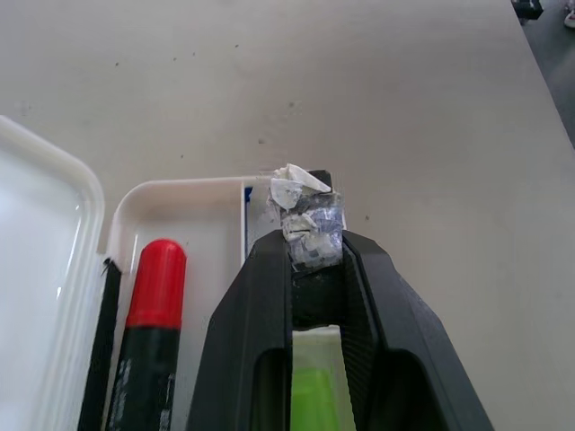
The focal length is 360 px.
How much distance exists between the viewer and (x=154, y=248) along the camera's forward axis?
127 millimetres

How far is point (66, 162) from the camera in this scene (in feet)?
0.488

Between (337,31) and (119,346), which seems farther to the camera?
(337,31)

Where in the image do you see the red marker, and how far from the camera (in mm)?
(154, 296), 119 mm

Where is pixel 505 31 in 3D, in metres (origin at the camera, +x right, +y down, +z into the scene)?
(0.127, -0.108, 0.204)

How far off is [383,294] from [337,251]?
0.063ft

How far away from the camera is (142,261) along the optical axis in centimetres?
12.5

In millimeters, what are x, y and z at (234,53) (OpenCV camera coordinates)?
(-30, -93, 200)

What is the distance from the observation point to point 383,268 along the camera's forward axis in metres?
0.075

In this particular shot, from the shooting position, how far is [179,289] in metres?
0.125

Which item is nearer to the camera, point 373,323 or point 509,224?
point 373,323

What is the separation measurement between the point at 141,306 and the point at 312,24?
7.26 inches

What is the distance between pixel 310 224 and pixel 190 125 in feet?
0.358

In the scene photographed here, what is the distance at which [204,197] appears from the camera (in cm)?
15.0

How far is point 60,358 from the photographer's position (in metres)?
0.115

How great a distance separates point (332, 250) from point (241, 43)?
0.547ft

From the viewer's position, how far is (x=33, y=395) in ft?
0.362

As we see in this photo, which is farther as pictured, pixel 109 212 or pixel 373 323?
pixel 109 212

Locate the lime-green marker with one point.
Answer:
(315, 376)
